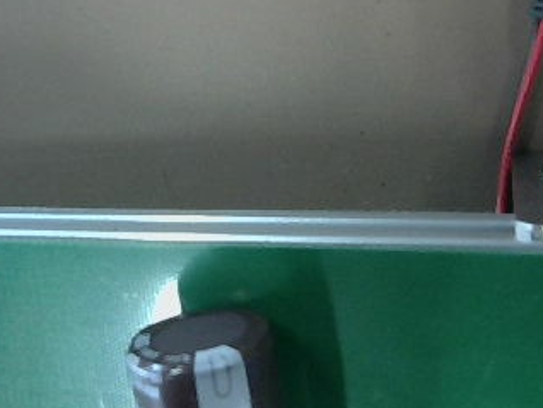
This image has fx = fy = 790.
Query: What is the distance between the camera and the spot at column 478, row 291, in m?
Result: 0.159
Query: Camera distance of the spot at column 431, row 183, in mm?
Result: 224
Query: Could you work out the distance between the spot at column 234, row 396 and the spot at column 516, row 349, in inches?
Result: 2.3
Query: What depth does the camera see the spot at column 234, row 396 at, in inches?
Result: 6.2
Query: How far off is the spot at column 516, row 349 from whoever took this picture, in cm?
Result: 16.1
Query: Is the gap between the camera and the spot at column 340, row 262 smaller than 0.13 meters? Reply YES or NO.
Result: NO
